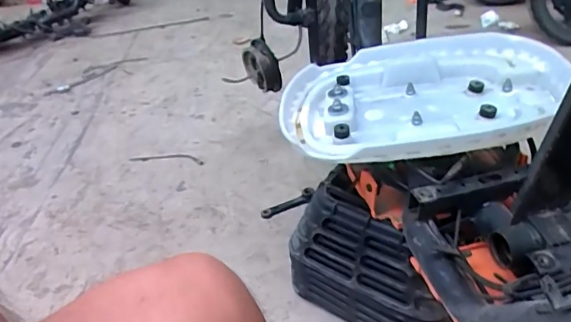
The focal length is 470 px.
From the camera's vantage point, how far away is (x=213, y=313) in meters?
0.252

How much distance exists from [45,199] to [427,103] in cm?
82.1

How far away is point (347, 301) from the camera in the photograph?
713 millimetres

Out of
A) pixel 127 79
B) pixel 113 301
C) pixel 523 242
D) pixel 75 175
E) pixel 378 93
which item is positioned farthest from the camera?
pixel 127 79

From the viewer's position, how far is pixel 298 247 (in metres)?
0.717

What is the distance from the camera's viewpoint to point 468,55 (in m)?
0.699

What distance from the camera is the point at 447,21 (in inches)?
70.99

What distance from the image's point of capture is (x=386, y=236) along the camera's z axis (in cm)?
63.2

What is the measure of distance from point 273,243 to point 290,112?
13.47 inches

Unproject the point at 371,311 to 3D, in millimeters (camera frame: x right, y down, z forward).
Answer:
(126, 220, 689)

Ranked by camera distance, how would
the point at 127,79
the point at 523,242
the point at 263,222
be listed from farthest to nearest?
the point at 127,79 → the point at 263,222 → the point at 523,242

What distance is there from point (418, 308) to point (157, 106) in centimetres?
89.7

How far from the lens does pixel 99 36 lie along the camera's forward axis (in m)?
1.490

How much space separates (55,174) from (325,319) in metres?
0.713

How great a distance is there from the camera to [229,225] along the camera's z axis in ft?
3.078

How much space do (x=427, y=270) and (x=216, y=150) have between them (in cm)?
73.5

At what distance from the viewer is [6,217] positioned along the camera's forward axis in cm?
97.8

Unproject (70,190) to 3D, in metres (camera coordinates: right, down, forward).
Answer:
(-0.476, 0.065, 1.033)

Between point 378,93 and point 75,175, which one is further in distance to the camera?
point 75,175

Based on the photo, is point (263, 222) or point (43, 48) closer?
point (263, 222)

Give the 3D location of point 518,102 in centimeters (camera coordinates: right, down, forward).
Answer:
(30.6, -7.7, 61.9)

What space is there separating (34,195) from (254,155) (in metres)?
0.493

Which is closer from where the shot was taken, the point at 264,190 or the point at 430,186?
the point at 430,186
